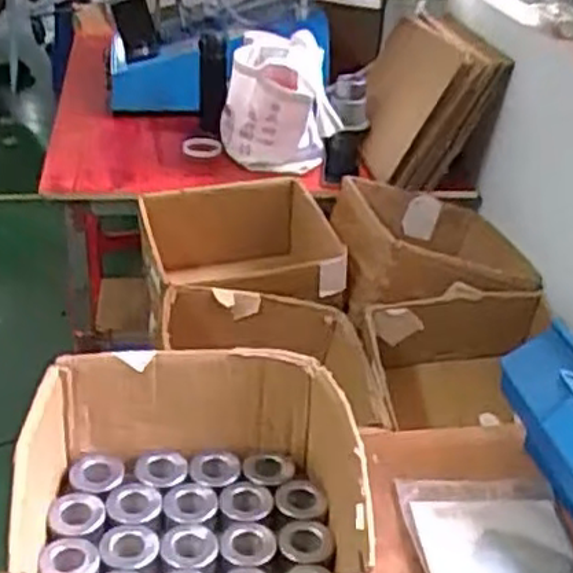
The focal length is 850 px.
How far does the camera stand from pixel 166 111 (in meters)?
2.006

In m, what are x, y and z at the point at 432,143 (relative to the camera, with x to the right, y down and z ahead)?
(0.287, -0.278, 1.705)

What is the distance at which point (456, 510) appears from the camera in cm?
99.0

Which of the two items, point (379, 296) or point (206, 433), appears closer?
point (206, 433)

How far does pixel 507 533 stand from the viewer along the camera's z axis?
96.3cm

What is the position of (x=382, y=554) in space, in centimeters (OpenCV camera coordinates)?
(11.0, 30.5, 94.0)

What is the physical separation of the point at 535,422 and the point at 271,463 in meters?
0.308

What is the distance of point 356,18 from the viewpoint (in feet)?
6.342

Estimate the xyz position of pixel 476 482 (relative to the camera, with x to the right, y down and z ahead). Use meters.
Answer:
(0.237, 0.246, 1.039)

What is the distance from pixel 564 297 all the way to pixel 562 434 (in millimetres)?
865

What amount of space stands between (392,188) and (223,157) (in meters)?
0.359

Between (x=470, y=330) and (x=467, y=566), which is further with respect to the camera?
(x=470, y=330)

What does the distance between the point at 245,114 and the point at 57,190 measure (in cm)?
40.1

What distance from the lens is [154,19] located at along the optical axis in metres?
2.118

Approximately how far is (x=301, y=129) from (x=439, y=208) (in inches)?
12.68

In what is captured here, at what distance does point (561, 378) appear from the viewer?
3.037ft

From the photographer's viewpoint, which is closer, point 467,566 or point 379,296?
point 467,566

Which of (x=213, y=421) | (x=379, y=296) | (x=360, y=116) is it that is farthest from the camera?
(x=360, y=116)

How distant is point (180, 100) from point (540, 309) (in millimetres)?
968

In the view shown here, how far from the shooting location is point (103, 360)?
36.20 inches

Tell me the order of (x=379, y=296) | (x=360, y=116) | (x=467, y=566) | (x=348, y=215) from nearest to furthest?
1. (x=467, y=566)
2. (x=379, y=296)
3. (x=348, y=215)
4. (x=360, y=116)

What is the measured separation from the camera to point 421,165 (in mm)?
1725

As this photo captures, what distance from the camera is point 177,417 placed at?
3.210ft
